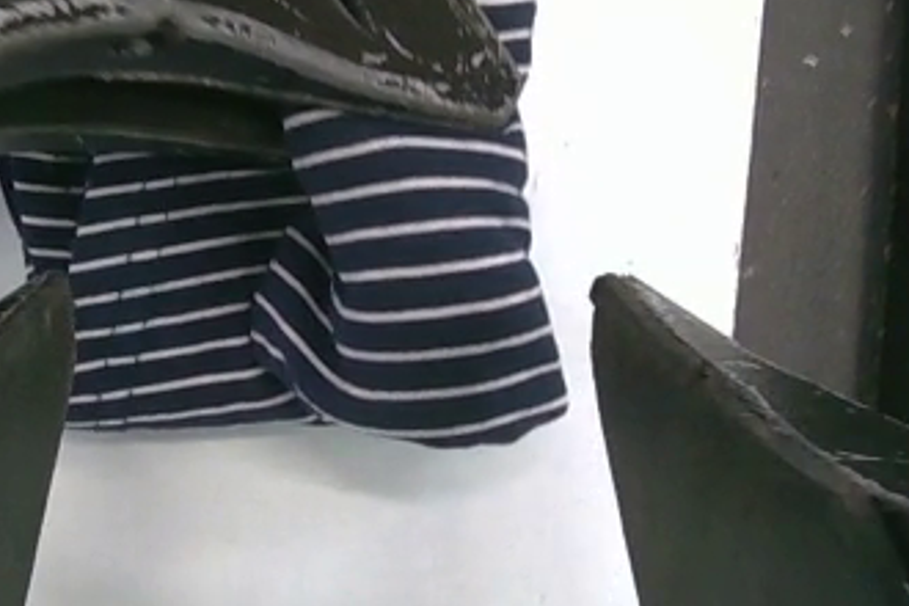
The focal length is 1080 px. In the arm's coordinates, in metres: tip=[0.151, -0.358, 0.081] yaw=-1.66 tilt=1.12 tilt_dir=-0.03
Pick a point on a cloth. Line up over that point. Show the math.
Cloth: at (353, 287)
Going straight down, the gripper lands at: (349, 324)
Offset right in the picture ≈ 0.002 m
Offset up in the picture ≈ 0.005 m
Picture right, in the arm's axes = (cos(yaw), sin(yaw)) = (cos(-1.66), sin(-1.66)) = (-0.089, -0.996)
Picture up, in the arm's axes = (-sin(yaw), cos(yaw)) = (0.996, -0.089)
Move = offset right × picture right + offset up × picture up = 0.002 × (-0.089, -0.996) + 0.005 × (0.996, -0.089) = (0.005, -0.002) m
Goal = tip + move = (0.151, -0.358) + (0.005, -0.002) = (0.156, -0.360) m
Length of the move = √(0.005² + (-0.002)²) = 0.005 m
Already lined up (within 0.02 m)? 0.005 < 0.02, so yes
